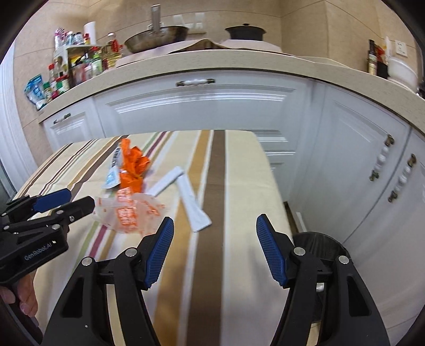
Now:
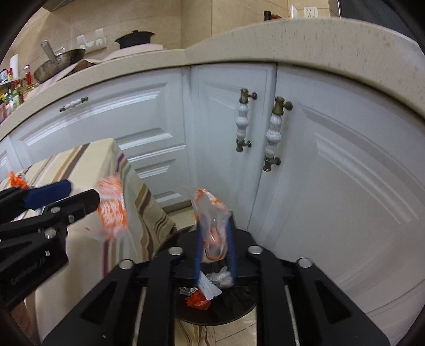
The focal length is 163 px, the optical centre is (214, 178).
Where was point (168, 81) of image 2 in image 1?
[295, 88]
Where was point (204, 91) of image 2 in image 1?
[332, 110]
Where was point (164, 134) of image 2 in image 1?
[280, 137]
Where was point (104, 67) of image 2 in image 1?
[237, 54]
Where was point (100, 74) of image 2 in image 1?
[231, 60]
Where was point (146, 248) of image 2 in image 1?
hidden
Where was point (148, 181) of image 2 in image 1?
hidden
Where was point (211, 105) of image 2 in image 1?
[340, 127]
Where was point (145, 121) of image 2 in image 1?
[267, 120]
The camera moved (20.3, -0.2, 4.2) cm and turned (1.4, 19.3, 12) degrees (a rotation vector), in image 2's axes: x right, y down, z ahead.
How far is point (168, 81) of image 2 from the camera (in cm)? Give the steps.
In image 1: (295, 88)
Lens distortion: too large to triangulate
Depth ≈ 46.8 cm
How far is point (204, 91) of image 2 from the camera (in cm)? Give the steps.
In image 1: (332, 110)
Lens distortion: too large to triangulate
Depth ≈ 43.5 cm
